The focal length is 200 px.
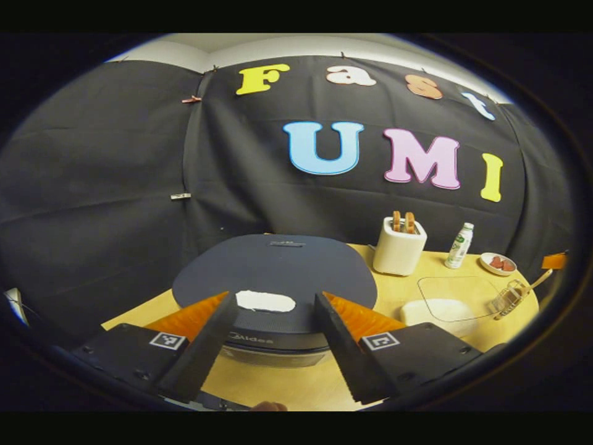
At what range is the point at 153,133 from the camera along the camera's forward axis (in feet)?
2.358

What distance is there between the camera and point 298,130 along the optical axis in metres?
0.818

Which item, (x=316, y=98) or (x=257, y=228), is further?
(x=257, y=228)

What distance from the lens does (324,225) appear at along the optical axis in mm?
940

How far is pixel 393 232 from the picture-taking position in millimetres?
529

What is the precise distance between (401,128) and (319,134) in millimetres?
386

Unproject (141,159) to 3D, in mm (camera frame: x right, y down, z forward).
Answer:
(-753, -365, 698)

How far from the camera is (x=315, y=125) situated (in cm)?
79.1

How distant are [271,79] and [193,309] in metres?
1.111

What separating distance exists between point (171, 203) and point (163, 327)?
1075 millimetres

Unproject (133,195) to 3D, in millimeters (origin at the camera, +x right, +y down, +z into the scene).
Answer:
(-782, -154, 701)

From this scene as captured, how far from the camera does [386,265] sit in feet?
1.839

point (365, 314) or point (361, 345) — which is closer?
point (361, 345)

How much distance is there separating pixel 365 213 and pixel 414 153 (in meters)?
0.399

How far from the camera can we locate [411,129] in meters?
0.681

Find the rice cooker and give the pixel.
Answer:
(275, 277)

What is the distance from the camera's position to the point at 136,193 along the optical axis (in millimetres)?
720

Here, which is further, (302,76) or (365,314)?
(302,76)
